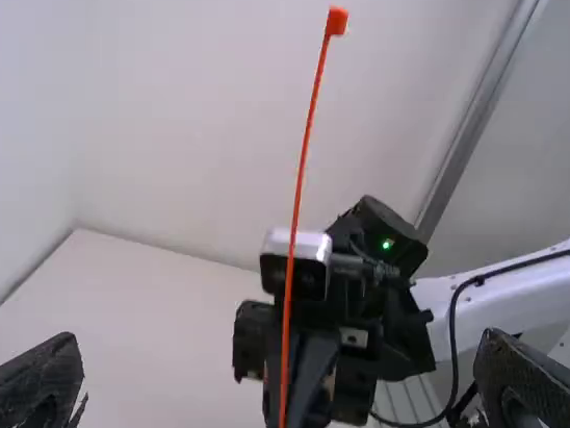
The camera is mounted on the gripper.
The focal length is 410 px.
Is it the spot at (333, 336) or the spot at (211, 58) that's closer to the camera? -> the spot at (333, 336)
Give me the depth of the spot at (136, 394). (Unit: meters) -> 0.61m
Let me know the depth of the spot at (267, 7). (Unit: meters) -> 0.77m
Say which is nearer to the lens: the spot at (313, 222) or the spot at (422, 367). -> the spot at (422, 367)
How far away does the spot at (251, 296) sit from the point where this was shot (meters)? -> 0.92m
